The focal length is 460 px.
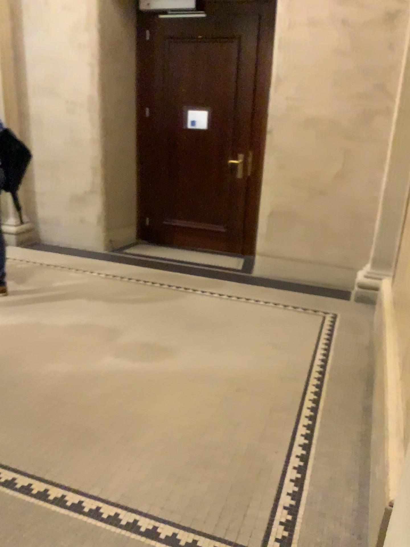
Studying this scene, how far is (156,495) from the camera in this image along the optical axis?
185 centimetres

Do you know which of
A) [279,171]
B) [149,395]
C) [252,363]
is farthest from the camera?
[279,171]

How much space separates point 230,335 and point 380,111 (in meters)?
2.18

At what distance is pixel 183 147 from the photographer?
4.98 m

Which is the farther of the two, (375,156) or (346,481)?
(375,156)

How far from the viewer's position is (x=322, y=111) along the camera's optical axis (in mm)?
3854

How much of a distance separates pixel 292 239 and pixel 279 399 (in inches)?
80.2

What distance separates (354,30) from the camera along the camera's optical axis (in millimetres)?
3598

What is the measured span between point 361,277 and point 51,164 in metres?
3.29

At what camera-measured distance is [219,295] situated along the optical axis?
12.9ft

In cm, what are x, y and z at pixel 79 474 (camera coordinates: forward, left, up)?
(194, 54, -85)

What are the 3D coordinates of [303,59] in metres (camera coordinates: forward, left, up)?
(3.79, -0.80, 1.74)

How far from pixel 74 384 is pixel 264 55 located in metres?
3.28

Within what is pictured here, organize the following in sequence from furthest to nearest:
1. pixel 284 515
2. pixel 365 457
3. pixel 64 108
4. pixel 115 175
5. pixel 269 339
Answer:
1. pixel 115 175
2. pixel 64 108
3. pixel 269 339
4. pixel 365 457
5. pixel 284 515

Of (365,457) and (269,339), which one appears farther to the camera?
(269,339)

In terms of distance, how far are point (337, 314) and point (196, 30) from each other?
3090 mm

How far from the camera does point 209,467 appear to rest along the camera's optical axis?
2012mm

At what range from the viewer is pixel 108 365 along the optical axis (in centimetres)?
279

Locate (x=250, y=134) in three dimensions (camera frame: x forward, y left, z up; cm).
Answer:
(465, -44, 139)

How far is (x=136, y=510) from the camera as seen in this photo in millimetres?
1770

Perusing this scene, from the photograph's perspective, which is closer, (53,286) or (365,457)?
(365,457)

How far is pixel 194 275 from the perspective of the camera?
4375 mm

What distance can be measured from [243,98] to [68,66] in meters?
1.73
